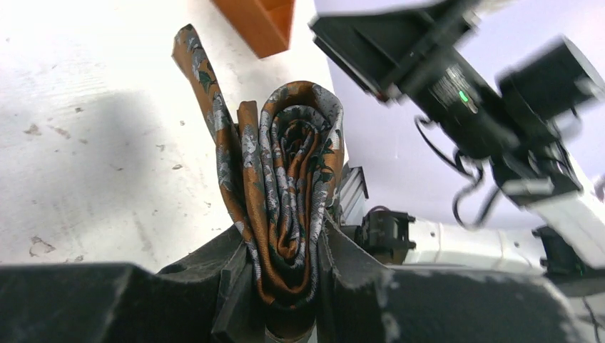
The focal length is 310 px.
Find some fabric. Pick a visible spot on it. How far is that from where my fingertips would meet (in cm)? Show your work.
Where the fingertips would meet: at (290, 210), depth ≈ 14.9 cm
Fabric: at (280, 149), depth ≈ 12.7 cm
Forward = object depth - fingertip depth = 12.7 - 14.9 = -2.2 cm
Right of the fingertips ≈ -0.3 cm
Down from the fingertips ≈ -2.7 cm
Straight-line distance = sqrt(forward^2 + right^2 + down^2) = sqrt((-2.2)^2 + (-0.3)^2 + (-2.7)^2) = 3.5 cm
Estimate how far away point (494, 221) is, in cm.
71.2
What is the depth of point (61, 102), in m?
0.208
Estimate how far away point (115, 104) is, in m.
0.242
